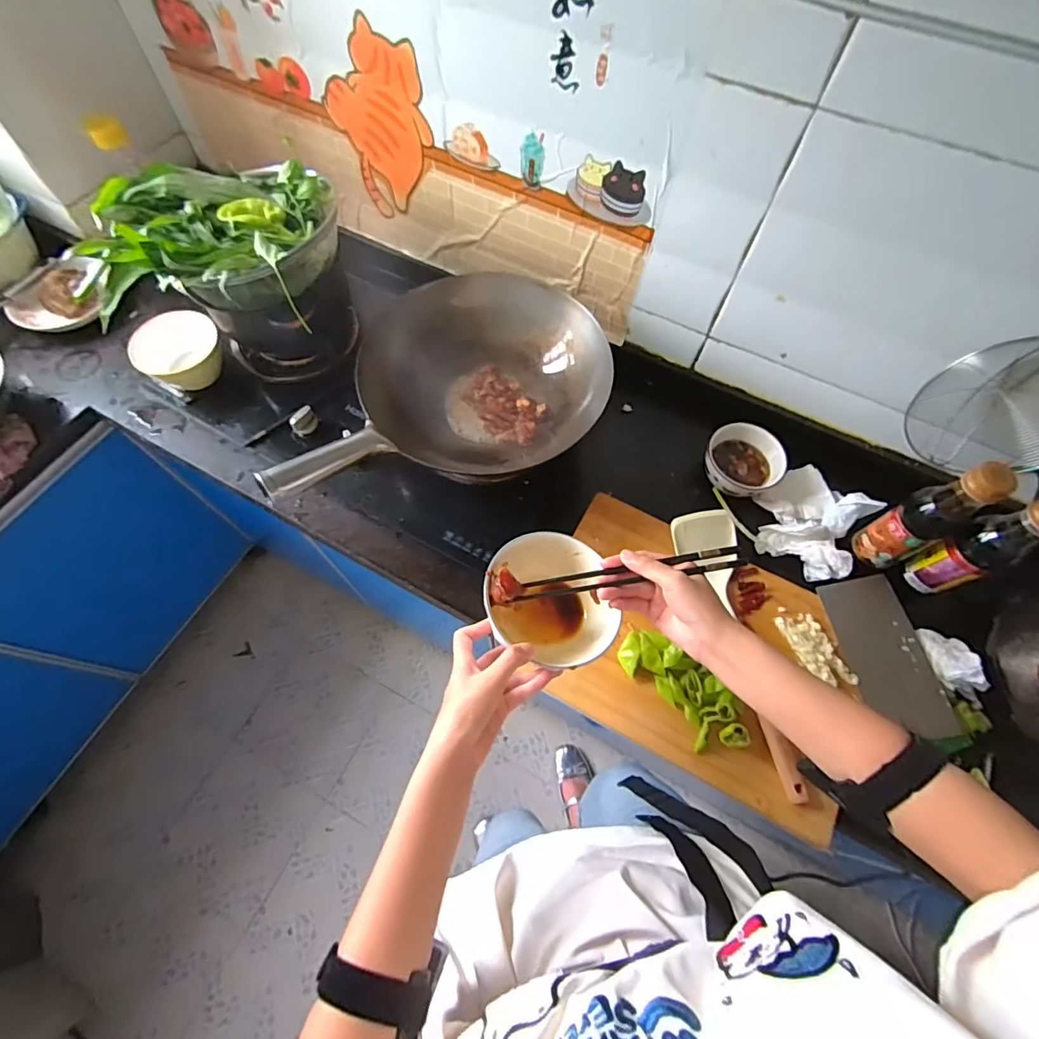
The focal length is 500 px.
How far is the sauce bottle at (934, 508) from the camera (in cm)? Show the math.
Edges: (852, 551), (1017, 477)
True span: about 23.4 cm
Span in pixels = sqrt((1017 - 852)^2 + (551 - 477)^2) = 181 px
Depth = focal length * true span / span in pixels = 500 * 23.4 / 181 = 64.6 cm
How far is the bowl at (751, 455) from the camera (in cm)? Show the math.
Edges: (704, 459), (787, 460)
True span: about 13.2 cm
Span in pixels = sqrt((787 - 704)^2 + (460 - 459)^2) = 83 px
Depth = focal length * true span / span in pixels = 500 * 13.2 / 83 = 79.5 cm
